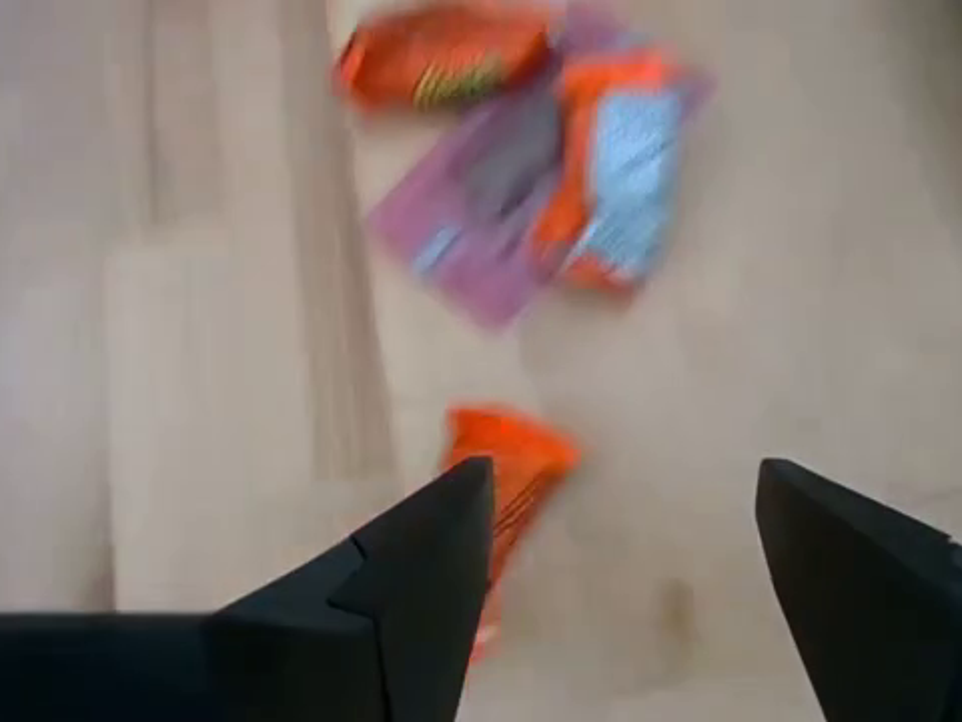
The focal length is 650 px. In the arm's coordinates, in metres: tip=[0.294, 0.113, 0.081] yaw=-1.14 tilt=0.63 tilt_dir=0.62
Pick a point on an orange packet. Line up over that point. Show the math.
Orange packet: pixel (437, 53)
Spot straight below the gripper: (642, 502)
Gap right in the image ≈ -0.064 m
Gap up in the image ≈ 0.143 m
Image right, in the arm's axes = (cos(yaw), sin(yaw)) = (cos(-1.14), sin(-1.14)) = (0.418, -0.909)
Image up, in the arm's axes = (-sin(yaw), cos(yaw)) = (0.909, 0.418)
Move = gap right × image right + gap up × image up = -0.064 × (0.418, -0.909) + 0.143 × (0.909, 0.418) = (0.103, 0.118) m
Target = tip + move = (0.294, 0.113) + (0.103, 0.118) = (0.397, 0.231) m
Distance to move = √(0.103² + 0.118²) = 0.157 m
Lined up before the move (within 0.02 m)? 0.157 ≥ 0.02, so no
